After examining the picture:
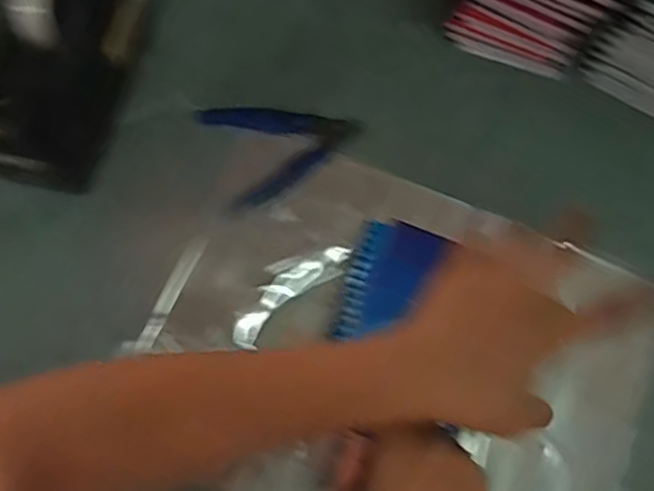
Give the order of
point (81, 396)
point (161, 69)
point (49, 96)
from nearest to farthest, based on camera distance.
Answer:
point (81, 396)
point (49, 96)
point (161, 69)

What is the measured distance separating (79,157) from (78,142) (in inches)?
0.44

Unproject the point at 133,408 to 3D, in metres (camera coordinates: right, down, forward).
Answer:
(-0.090, 0.076, 0.305)

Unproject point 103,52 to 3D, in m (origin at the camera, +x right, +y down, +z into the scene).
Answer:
(-0.161, -0.139, 0.474)

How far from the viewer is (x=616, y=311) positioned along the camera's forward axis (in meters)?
0.360

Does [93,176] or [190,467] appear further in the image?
[93,176]

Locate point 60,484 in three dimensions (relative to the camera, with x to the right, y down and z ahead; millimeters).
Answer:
(-116, 104, 286)

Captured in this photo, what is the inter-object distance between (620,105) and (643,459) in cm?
27.4

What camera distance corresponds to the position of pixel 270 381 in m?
0.329

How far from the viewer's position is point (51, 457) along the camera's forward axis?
0.934 ft

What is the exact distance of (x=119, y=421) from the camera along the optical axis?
0.302m

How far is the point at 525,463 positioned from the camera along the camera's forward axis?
0.431 m

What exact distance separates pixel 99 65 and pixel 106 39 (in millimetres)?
19

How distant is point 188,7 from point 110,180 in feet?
0.488

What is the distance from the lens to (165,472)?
31.1cm

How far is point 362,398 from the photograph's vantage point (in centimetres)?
33.9

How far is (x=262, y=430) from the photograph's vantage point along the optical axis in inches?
12.88

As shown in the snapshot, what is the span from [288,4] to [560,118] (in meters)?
0.241

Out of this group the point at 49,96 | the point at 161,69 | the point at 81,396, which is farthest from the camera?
the point at 161,69

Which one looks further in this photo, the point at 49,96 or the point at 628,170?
the point at 628,170

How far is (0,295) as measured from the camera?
0.483m

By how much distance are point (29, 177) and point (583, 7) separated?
40.8 centimetres

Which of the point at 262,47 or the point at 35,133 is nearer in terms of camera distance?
the point at 35,133
